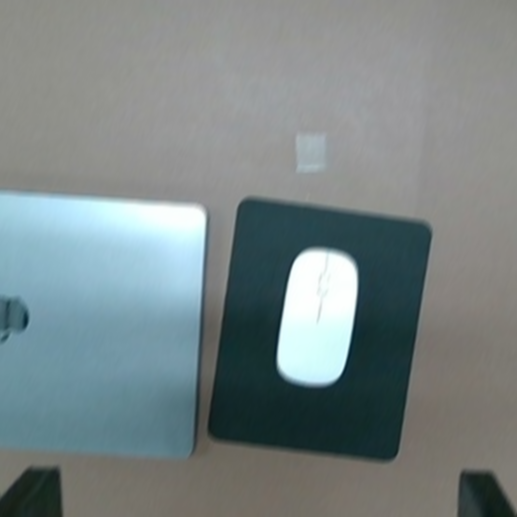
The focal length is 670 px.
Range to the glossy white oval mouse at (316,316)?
564 mm

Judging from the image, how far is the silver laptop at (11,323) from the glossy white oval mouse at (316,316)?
249 mm

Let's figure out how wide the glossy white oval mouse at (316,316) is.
60 mm

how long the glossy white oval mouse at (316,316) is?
116 mm

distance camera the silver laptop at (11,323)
543 mm

